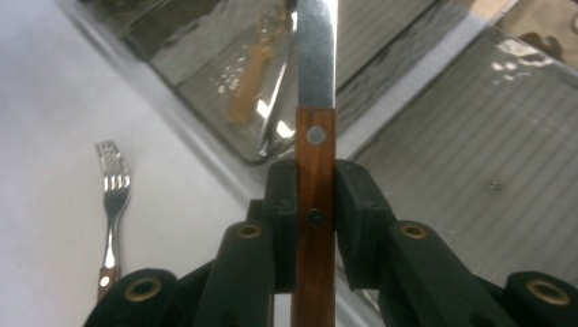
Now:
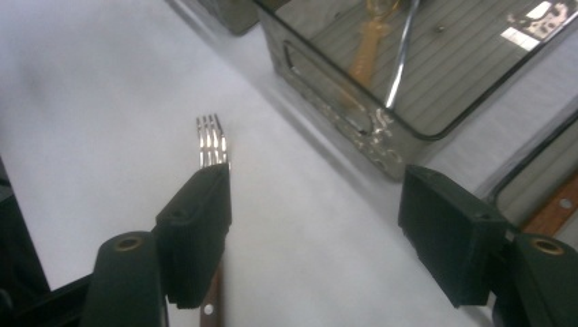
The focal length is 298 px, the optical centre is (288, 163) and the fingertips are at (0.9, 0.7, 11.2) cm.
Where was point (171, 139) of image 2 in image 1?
[76, 165]
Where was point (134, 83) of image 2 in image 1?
[44, 112]
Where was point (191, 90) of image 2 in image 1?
[97, 116]
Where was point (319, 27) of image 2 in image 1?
[215, 50]
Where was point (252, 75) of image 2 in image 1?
[154, 99]
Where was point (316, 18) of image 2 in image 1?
[208, 43]
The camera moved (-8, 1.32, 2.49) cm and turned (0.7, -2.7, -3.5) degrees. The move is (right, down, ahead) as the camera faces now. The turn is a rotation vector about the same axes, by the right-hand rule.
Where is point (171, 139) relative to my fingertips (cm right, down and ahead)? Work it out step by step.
Same point in image 1: (76, 165)
Lens distortion: small
With the camera's turn undone = (76, 165) rotated by (-0.7, 2.7, 3.5) degrees = (97, 156)
Shift in x = 97 − 171 = -74 px
Pixels from centre = 97 − 288 = -191 px
Depth = (focal length × move right − pixels from centre × move ahead) ÷ shift = (298 × (-8) − (-191) × 2.49) ÷ (-74) = (-2384 − (-475.59)) ÷ (-74) = -1908.41 ÷ (-74) = 25.8 cm
Right of the camera = (x − centre x) × depth ÷ focal length = (171 − 288) × 25.8 ÷ 298 = -10.1 cm
Down from the camera = (y − centre y) × depth ÷ focal length = (139 − 163) × 25.8 ÷ 298 = -2.1 cm
From the fingertips = (right, down, depth) − fingertips = (-10.1, -2.1, 25.8) − (0.9, 0.7, 11.2) = (-11.0, -2.8, 14.6) cm
Between the fingers? no
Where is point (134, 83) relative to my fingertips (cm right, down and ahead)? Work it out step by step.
Same point in image 1: (44, 112)
Lens distortion: small
With the camera's turn undone = (44, 112) rotated by (-0.7, 2.7, 3.5) degrees = (70, 104)
Shift in x = 70 − 134 = -64 px
Pixels from centre = 70 − 288 = -218 px
Depth = (focal length × move right − pixels from centre × move ahead) ÷ shift = (298 × (-8) − (-218) × 2.49) ÷ (-64) = (-2384 − (-542.82)) ÷ (-64) = -1841.18 ÷ (-64) = 28.8 cm
Right of the camera ≈ -15.1 cm
Down from the camera ≈ -7.8 cm
From the fingertips = (right, down, depth) − fingertips = (-15.1, -7.8, 28.8) − (0.9, 0.7, 11.2) = (-16.0, -8.5, 17.6) cm
Between the fingers? no
